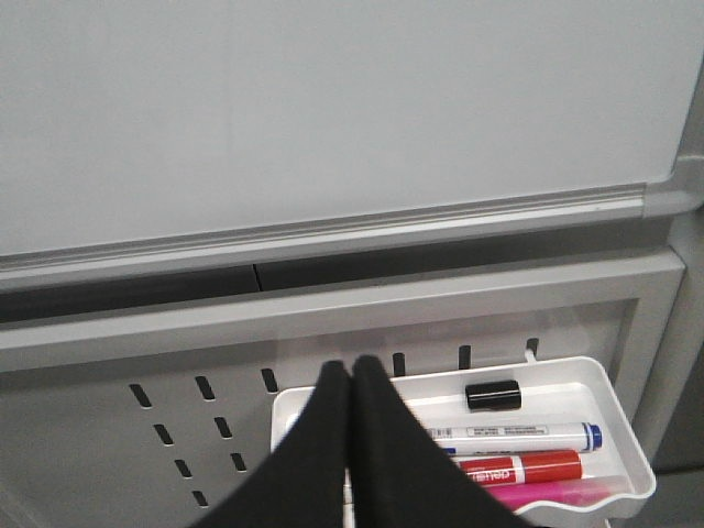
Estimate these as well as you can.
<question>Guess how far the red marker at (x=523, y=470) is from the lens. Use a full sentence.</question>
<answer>The red marker at (x=523, y=470) sits 0.331 m from the camera.</answer>
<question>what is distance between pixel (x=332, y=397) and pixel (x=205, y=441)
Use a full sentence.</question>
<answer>distance from pixel (x=332, y=397) to pixel (x=205, y=441) is roughly 0.360 m</answer>
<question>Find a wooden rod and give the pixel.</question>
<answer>This image doesn't seem to have a wooden rod in it.</answer>
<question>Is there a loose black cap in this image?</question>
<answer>yes</answer>
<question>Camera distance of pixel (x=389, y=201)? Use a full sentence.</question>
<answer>The depth of pixel (x=389, y=201) is 0.319 m.</answer>
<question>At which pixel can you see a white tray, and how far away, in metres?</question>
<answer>(x=600, y=387), 0.370 m</answer>
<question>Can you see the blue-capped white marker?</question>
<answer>yes</answer>
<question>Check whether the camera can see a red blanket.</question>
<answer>no</answer>
